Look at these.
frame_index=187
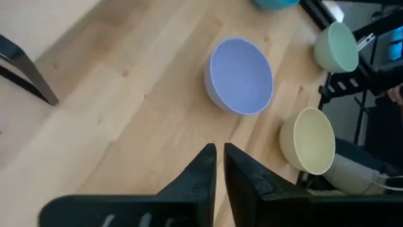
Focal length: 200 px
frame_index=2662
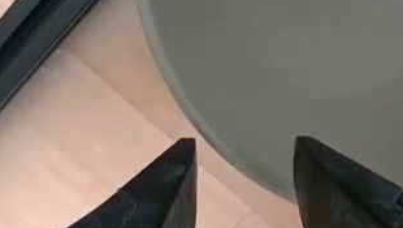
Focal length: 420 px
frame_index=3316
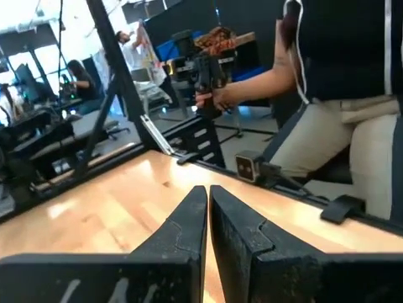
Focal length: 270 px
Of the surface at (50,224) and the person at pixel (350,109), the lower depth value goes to the surface at (50,224).
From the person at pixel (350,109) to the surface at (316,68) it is 134 millimetres.
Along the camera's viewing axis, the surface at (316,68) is 710 millimetres out.
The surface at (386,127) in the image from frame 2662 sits 144 millimetres from the camera.
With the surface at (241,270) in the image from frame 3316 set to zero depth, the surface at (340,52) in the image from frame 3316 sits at 581 millimetres.
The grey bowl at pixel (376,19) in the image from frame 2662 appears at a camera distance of 153 millimetres.
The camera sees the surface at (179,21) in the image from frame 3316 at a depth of 3673 millimetres.
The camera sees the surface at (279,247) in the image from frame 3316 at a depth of 63 millimetres.
